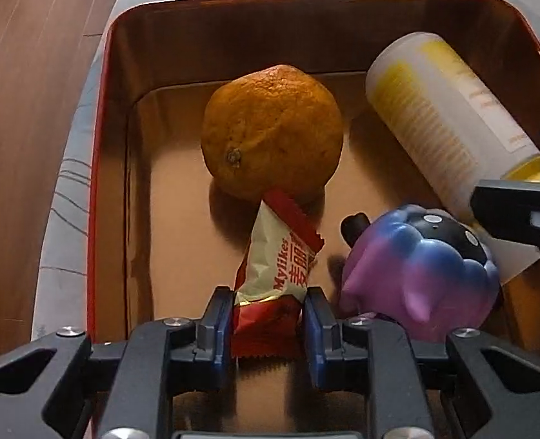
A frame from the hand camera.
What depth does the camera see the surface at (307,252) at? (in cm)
approx. 16.6 centimeters
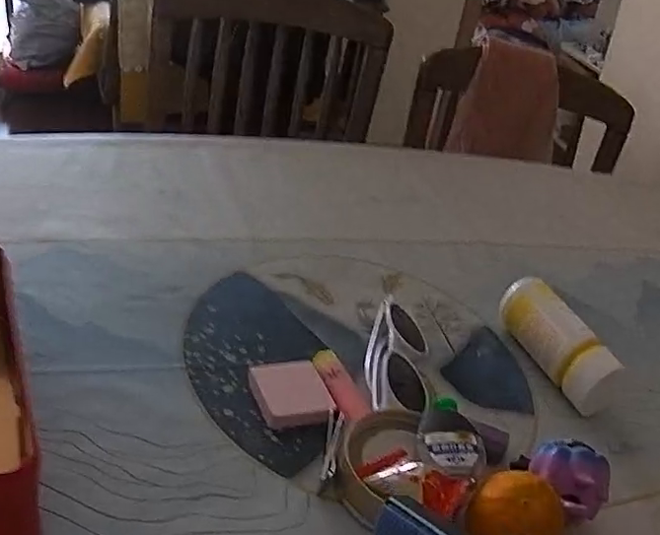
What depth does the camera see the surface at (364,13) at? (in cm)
approx. 132.4 centimeters
